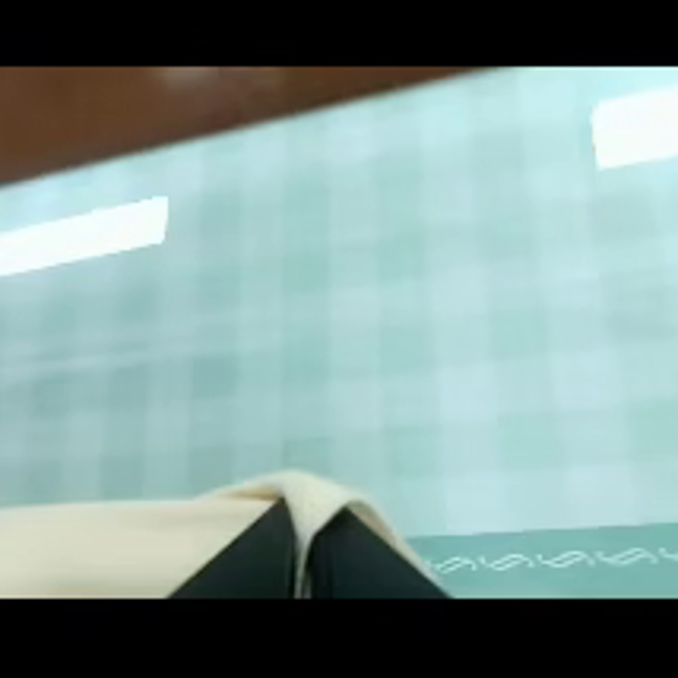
Give the 3D distance separating the surface at (x=210, y=381) and the surface at (x=590, y=445).
a) 8 centimetres
b) 4 centimetres
c) 28 centimetres
d) 15 centimetres

c

How far is the surface at (x=156, y=267) from the surface at (x=660, y=255)?
a) 40 centimetres
b) 24 centimetres

a

Tell me the distance between the surface at (x=343, y=438) and the surface at (x=121, y=350).
a) 22 centimetres
b) 13 centimetres

a

camera to the surface at (x=210, y=381) longer than camera to the surface at (x=590, y=445)?
a) No
b) Yes

b

Tell me: the surface at (x=121, y=350) or the surface at (x=660, y=255), which is nearer the camera?
a) the surface at (x=121, y=350)
b) the surface at (x=660, y=255)

b

